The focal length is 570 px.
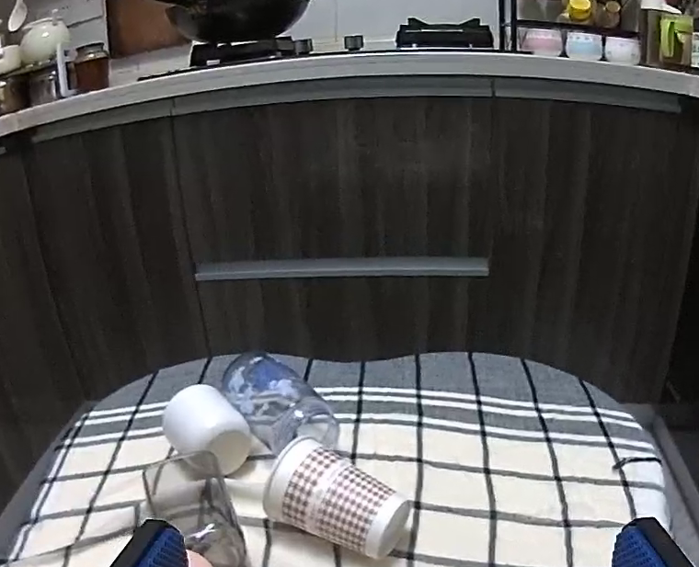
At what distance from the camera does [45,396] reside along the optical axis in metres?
1.18

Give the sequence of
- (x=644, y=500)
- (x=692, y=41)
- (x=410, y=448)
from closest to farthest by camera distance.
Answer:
(x=644, y=500) < (x=410, y=448) < (x=692, y=41)

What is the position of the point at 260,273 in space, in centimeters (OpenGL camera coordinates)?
(-18.0, 2.3, -114.5)

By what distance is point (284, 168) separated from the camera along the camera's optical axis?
3.468ft

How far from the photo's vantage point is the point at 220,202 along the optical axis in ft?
3.61

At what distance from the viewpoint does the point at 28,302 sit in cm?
113.8

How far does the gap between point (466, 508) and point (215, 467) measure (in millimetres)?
216

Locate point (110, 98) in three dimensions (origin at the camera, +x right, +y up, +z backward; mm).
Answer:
(-470, 376, -1011)

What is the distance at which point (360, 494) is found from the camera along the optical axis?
0.38 metres

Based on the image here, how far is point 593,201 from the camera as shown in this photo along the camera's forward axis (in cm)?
100.0

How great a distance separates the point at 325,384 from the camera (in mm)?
615

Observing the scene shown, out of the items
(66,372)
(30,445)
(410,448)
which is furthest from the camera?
(66,372)

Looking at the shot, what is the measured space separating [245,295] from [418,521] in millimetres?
815

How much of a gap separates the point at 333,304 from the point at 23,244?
2.338 ft

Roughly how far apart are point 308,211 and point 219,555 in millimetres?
799

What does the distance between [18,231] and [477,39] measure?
3.481ft

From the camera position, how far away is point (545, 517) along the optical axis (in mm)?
405

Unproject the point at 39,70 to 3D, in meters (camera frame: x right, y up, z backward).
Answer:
(-0.907, 0.652, -1.401)

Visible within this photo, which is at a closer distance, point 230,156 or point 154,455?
point 154,455

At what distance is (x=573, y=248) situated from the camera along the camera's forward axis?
1.04 meters

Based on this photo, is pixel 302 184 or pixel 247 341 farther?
pixel 247 341

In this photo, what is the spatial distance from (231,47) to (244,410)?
3.224 ft
